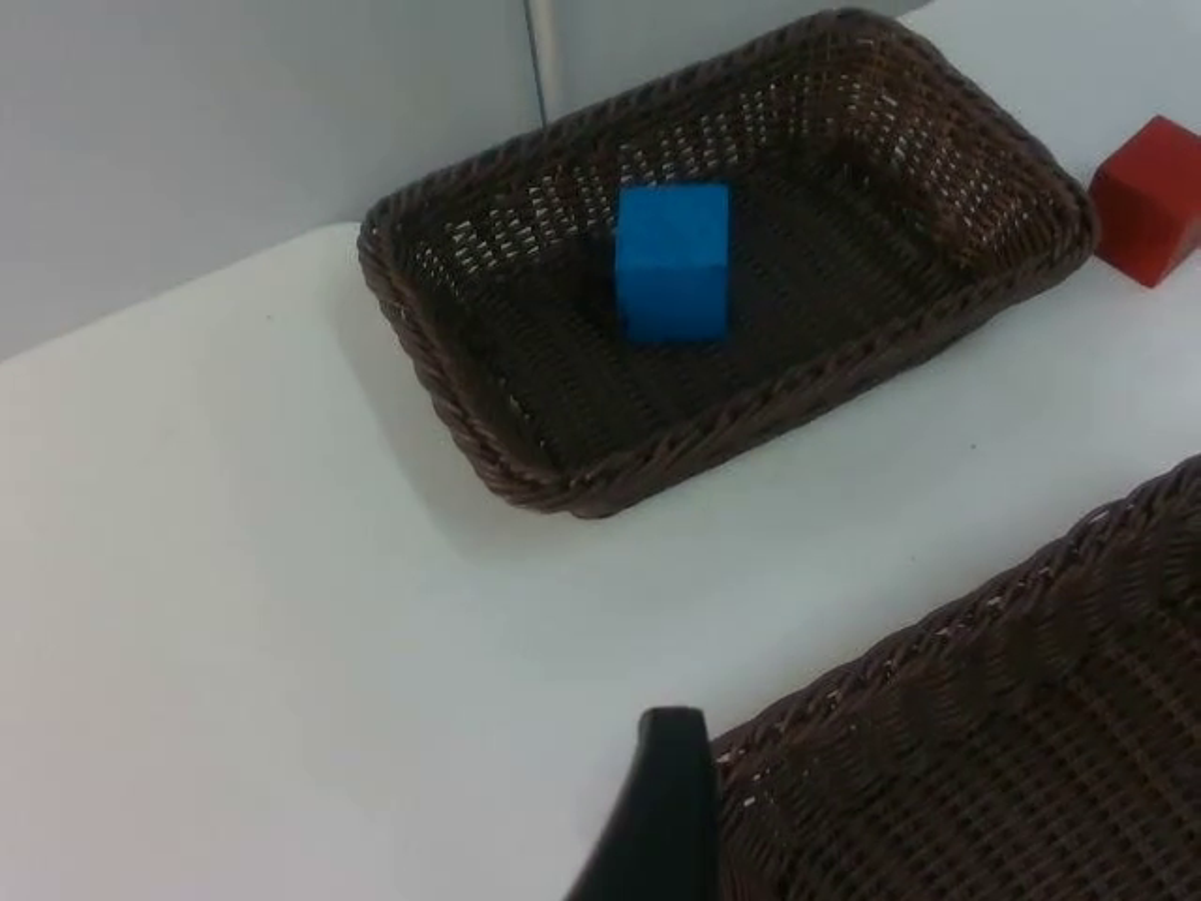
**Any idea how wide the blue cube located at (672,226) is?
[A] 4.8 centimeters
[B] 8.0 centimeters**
[A] 4.8 centimeters

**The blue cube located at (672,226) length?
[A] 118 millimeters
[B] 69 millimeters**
[B] 69 millimeters

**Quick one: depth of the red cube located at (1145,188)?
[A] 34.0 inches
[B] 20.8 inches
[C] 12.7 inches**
[B] 20.8 inches

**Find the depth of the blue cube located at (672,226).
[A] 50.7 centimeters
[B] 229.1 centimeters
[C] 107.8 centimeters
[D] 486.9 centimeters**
[A] 50.7 centimeters

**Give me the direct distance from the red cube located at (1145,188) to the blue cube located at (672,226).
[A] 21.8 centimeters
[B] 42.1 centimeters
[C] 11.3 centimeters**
[A] 21.8 centimeters

